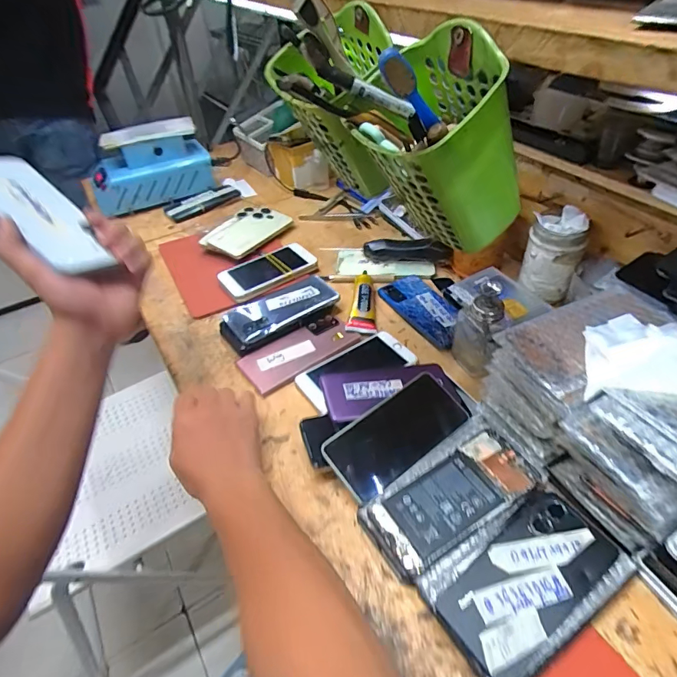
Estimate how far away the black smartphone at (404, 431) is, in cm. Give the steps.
Opposite edges: (339, 478), (448, 392)
Real span across the view: about 15.2 cm
Span in the image = sqrt((448 - 339)^2 + (478 - 392)^2) = 139 px
Focal length: about 450 px
Depth = focal length * real span / span in the image = 450 * 15.2 / 139 = 49.2 cm
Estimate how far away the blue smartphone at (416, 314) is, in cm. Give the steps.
Opposite edges: (381, 286), (451, 349)
Real span across the view: about 14.1 cm
Span in the image = sqrt((451 - 381)^2 + (349 - 286)^2) = 94 px
Depth = focal length * real span / span in the image = 450 * 14.1 / 94 = 67.5 cm
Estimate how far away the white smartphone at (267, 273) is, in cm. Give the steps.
Opposite edges: (225, 290), (312, 254)
Real span across the view: about 15.7 cm
Span in the image = sqrt((312 - 225)^2 + (290 - 254)^2) = 94 px
Depth = focal length * real span / span in the image = 450 * 15.7 / 94 = 75.2 cm
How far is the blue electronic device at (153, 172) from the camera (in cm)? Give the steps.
Opposite edges: (91, 184), (209, 153)
Real span across the view: about 25.3 cm
Span in the image = sqrt((209 - 91)^2 + (184 - 153)^2) = 122 px
Depth = focal length * real span / span in the image = 450 * 25.3 / 122 = 93.3 cm
